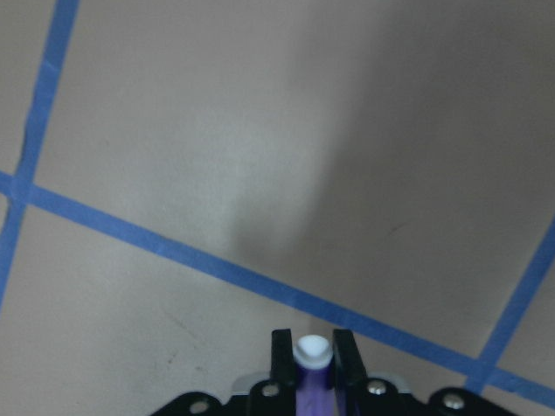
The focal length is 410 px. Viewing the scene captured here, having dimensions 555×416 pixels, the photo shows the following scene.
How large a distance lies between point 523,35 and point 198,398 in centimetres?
18.7

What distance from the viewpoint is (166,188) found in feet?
0.627

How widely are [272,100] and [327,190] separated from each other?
0.048m

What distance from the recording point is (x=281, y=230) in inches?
7.58

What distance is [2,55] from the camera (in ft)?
0.599

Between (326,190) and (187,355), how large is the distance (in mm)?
109

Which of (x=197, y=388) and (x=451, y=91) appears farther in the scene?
(x=197, y=388)

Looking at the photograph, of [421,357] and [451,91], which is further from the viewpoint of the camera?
[421,357]

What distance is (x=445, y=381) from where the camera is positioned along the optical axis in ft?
0.668

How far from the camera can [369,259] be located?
0.193 metres

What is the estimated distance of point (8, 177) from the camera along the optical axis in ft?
0.635

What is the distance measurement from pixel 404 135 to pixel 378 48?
39 millimetres

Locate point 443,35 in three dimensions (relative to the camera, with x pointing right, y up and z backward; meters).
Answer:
(0.071, 0.074, -0.172)

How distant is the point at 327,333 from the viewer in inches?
7.93

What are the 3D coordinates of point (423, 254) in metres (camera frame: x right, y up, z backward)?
(0.069, -0.022, -0.192)

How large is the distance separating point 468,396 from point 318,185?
0.349 feet

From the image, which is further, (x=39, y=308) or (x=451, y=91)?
(x=39, y=308)

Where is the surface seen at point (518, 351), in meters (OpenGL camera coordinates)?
(0.119, -0.071, -0.199)

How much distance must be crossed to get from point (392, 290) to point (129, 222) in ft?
0.429

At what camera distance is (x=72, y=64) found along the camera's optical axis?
0.182 meters

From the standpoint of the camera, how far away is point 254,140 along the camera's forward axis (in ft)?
0.607
